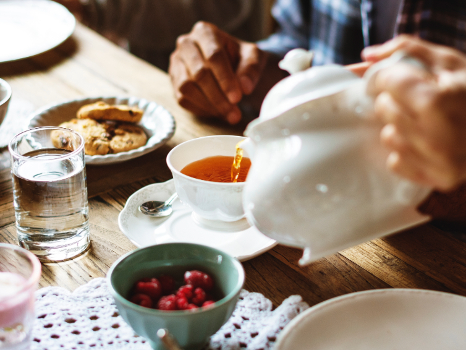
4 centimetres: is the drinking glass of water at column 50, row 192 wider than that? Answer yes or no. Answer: Yes
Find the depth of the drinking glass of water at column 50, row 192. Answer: About 67.1 centimetres
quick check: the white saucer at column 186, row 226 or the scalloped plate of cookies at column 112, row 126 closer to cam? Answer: The white saucer
